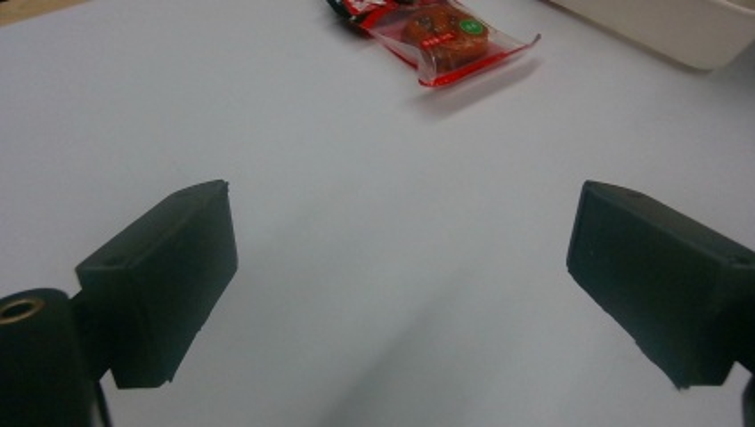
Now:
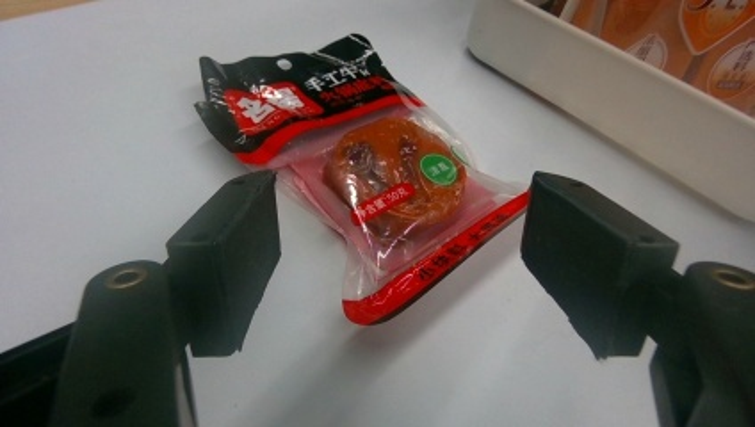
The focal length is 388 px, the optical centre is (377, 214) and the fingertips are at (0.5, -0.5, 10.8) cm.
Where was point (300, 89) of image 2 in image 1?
out of view
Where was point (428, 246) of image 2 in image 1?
[465, 63]
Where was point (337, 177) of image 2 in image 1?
[410, 32]
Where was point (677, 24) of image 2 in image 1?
out of view
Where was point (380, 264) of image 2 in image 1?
[437, 68]
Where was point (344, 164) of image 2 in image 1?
[415, 24]
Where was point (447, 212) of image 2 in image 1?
[477, 47]
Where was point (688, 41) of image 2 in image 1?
out of view
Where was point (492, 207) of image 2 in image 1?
[507, 50]
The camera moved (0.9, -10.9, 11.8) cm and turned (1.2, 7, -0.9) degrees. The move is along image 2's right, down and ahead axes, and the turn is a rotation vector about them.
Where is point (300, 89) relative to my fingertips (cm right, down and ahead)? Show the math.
In image 1: out of view, so can't triangulate
Depth ≈ 20.1 cm
Right of the camera = (x − centre x) × depth ÷ focal length = (300 − 377) × 20.1 ÷ 388 = -4.0 cm
Down from the camera = (y − centre y) × depth ÷ focal length = (89 − 214) × 20.1 ÷ 388 = -6.5 cm
Offset = (right, down, depth) − fingertips = (-4.0, -6.5, 20.1) − (0.5, -0.5, 10.8) = (-4.5, -6.0, 9.3) cm
Between the fingers? no
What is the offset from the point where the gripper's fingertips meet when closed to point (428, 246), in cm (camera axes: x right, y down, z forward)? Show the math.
In image 1: (465, 63)
Lens distortion: small
Corrected for the turn = (465, 63) rotated by (-1.2, -7, 0.9) degrees = (418, 76)
Disparity in y = 76 − 246 = -170 px
Pixels from centre = 76 − 214 = -138 px
Depth = (focal length × move down − pixels from centre × move ahead) ÷ disparity = (388 × (-10.9) − (-138) × 11.8) ÷ (-170) = (-4229.2 − (-1628.4)) ÷ (-170) = -2600.8 ÷ (-170) = 15.3 cm
Right of the camera = (x − centre x) × depth ÷ focal length = (428 − 377) × 15.3 ÷ 388 = 2.0 cm
Down from the camera = (y − centre y) × depth ÷ focal length = (246 − 214) × 15.3 ÷ 388 = 1.3 cm
Offset = (right, down, depth) − fingertips = (2.0, 1.3, 15.3) − (0.5, -0.5, 10.8) = (1.5, 1.8, 4.5) cm
Between the fingers? no
